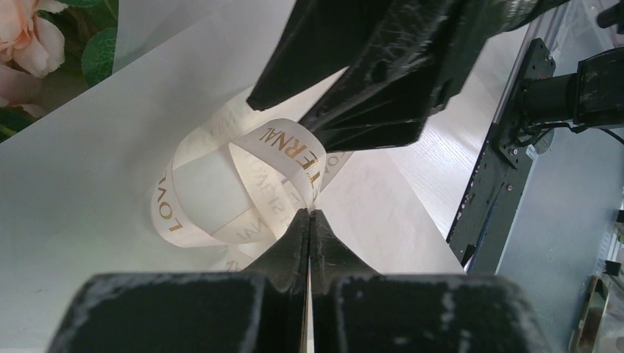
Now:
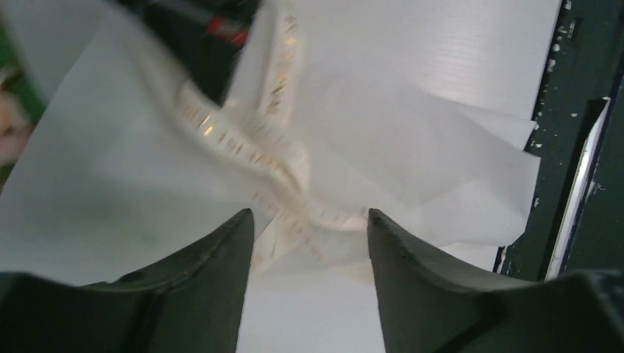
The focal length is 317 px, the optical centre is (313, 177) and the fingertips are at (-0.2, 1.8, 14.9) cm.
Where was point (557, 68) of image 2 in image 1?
[460, 218]
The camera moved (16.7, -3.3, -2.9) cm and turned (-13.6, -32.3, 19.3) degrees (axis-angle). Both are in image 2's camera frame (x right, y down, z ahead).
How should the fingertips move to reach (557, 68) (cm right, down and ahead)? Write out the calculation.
In image 1: (460, 218)
Lens distortion: small
With the camera's turn undone = (460, 218) rotated by (13.6, 32.3, -19.3) degrees = (805, 10)
Parallax in x = 805 - 557 = 248 px
Pixels from centre = 805 - 313 = 492 px
Depth = (focal length · move right - pixels from centre · move ahead) / parallax = (317 · 16.7 - 492 · (-2.9)) / 248 = (5293.9 - (-1426.8)) / 248 = 6720.7 / 248 = 27.1 cm
Right of the camera ≈ 21.1 cm
Down from the camera ≈ -9.5 cm
Offset = (right, down, depth) - fingertips = (21.1, -9.5, 27.1) - (-0.2, 1.8, 14.9) = (21.3, -11.3, 12.2) cm
Would closing now pinch that exact spot? no
